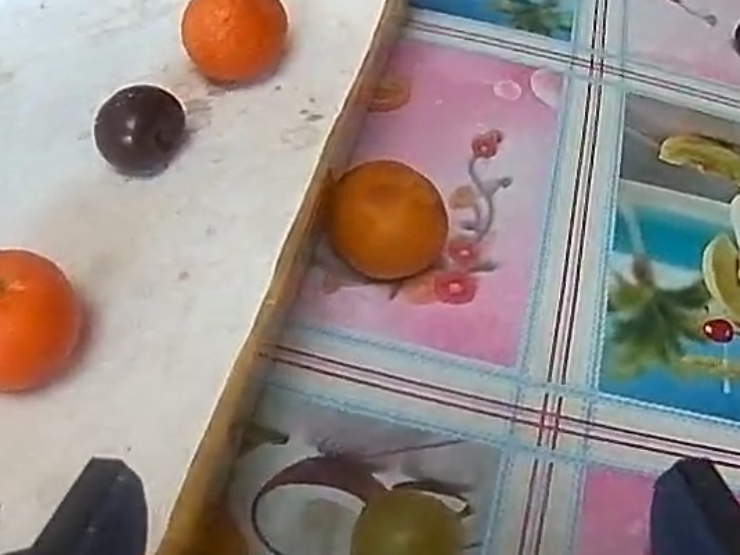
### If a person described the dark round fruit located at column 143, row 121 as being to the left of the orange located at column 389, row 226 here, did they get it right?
yes

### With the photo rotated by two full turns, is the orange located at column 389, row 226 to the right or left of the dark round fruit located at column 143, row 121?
right

